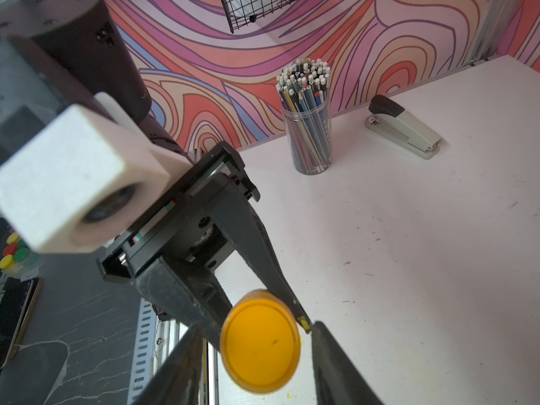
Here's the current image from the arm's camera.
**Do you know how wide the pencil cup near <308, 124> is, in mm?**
74 mm

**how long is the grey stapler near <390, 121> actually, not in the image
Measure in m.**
0.147 m

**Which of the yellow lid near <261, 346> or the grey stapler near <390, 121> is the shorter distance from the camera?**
the yellow lid

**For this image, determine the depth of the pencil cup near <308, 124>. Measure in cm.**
39.6 cm

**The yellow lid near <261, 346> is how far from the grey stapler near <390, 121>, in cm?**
48.6 cm

